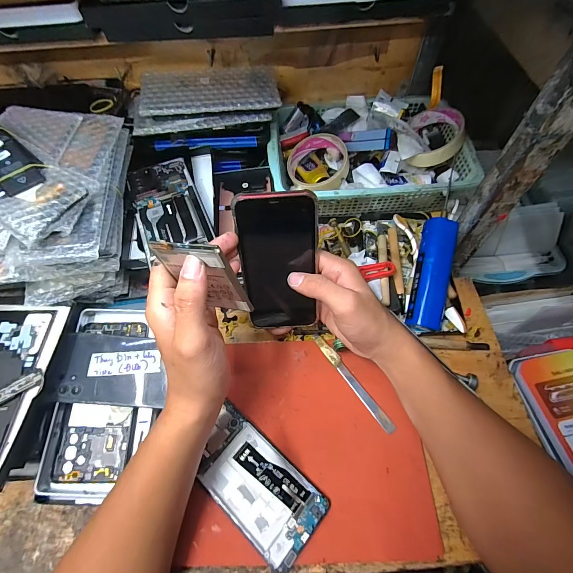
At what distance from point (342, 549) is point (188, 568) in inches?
5.40

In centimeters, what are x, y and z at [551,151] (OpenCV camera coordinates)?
(22.1, -11.3, 26.5)

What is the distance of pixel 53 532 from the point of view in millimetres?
298

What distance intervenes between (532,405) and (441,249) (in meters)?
0.199

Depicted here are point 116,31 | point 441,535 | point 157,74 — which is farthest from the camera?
point 157,74

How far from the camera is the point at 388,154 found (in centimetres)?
44.8

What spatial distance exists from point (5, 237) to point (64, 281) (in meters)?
0.066

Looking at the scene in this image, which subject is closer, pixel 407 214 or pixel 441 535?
pixel 441 535

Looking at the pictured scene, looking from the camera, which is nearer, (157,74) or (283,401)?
(283,401)

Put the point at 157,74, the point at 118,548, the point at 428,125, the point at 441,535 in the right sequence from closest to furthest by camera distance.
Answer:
the point at 118,548 → the point at 441,535 → the point at 157,74 → the point at 428,125

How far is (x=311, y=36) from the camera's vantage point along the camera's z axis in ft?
1.335

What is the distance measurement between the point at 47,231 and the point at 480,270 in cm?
59.1

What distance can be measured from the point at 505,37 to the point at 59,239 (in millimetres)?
481

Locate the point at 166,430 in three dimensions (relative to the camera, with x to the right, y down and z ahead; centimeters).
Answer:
(-9.2, 11.0, 24.3)

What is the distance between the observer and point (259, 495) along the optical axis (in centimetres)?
30.0

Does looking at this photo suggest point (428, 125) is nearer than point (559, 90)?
No

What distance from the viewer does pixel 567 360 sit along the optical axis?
362 millimetres

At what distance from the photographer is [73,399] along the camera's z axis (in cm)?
32.1

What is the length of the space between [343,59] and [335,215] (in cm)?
21.0

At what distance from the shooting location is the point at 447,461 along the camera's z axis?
27.7 centimetres

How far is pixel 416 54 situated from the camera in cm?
42.9

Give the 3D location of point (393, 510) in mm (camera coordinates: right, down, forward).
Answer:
(100, 208, 295)

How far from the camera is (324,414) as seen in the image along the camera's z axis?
1.101 feet
